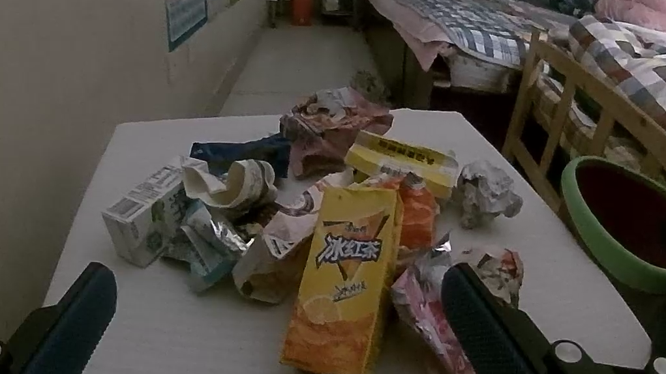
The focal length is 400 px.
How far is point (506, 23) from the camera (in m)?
1.254
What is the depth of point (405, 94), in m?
1.394
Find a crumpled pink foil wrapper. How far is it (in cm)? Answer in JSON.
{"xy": [437, 344], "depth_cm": 22.0}
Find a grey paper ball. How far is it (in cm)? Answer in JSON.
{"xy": [486, 194], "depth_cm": 36.0}
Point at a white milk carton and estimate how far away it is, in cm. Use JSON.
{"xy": [143, 217], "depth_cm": 32.5}
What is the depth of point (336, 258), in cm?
26.2
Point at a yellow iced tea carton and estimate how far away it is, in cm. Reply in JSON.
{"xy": [342, 292], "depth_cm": 24.6}
